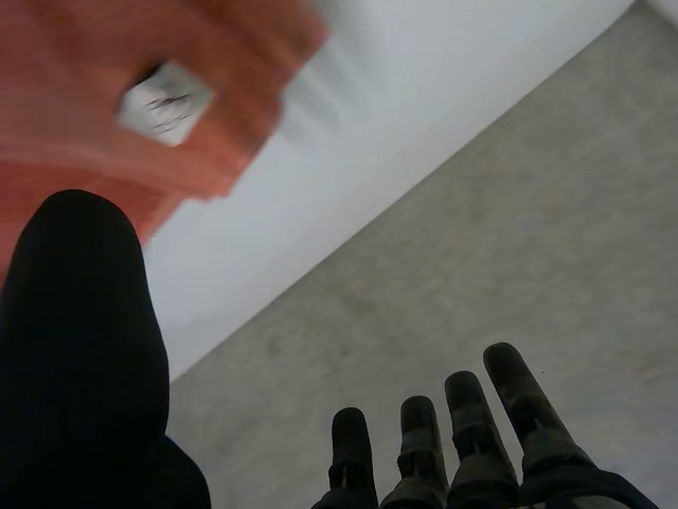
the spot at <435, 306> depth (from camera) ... 0.659 m
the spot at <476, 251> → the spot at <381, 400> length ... 0.284 m
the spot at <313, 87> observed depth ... 0.310 m
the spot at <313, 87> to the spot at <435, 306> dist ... 0.443 m
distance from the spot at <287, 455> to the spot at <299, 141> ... 0.593 m
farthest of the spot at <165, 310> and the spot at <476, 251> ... the spot at <476, 251>
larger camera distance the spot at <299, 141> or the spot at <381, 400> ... the spot at <381, 400>
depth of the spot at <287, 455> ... 0.733 m
